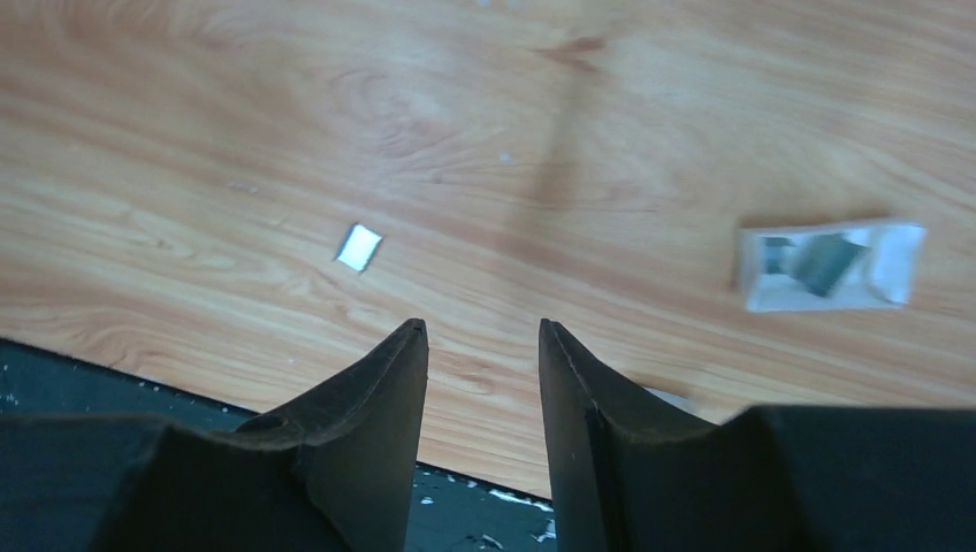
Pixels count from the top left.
Measured from the fingertips, the small white box near (824, 267) is 13.7 cm away.
